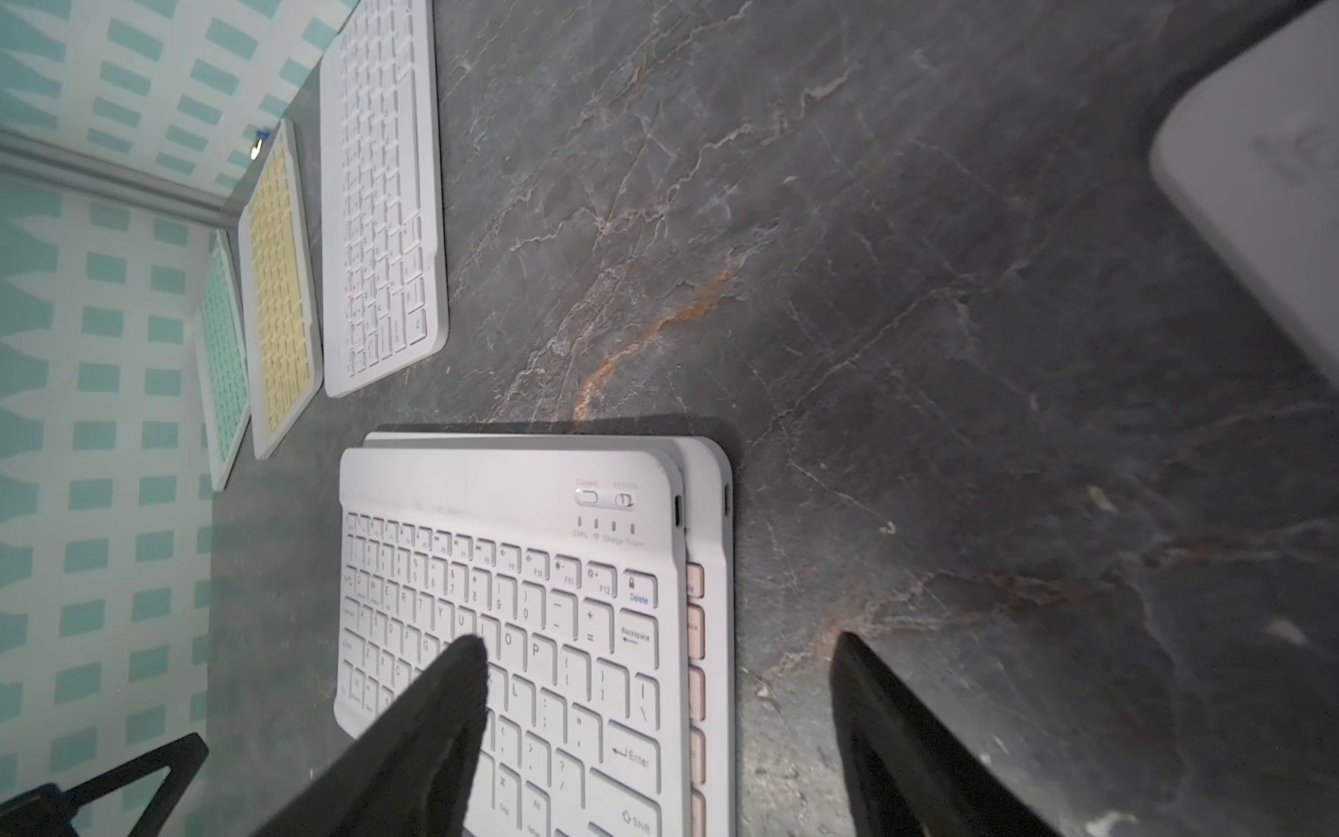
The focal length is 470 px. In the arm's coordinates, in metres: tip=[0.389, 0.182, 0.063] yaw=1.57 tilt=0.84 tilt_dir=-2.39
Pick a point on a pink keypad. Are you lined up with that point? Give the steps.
Pink keypad: pixel (713, 616)
Spot straight below the gripper: (771, 609)
Error right in the picture ≈ -0.017 m
Error up in the picture ≈ -0.004 m
Picture right, in the arm's axes = (cos(yaw), sin(yaw)) = (cos(1.57), sin(1.57)) = (0.001, 1.000)
Picture up, in the arm's axes = (-sin(yaw), cos(yaw)) = (-1.000, 0.001)
Move = error right × picture right + error up × picture up = -0.017 × (0.001, 1.000) + (-0.004) × (-1.000, 0.001) = (0.004, -0.017) m
Target = tip + move = (0.389, 0.182) + (0.004, -0.017) = (0.393, 0.165) m
Distance to move = √(0.004² + (-0.017)²) = 0.017 m
Lined up (within 0.02 m)? 0.017 < 0.02, so yes
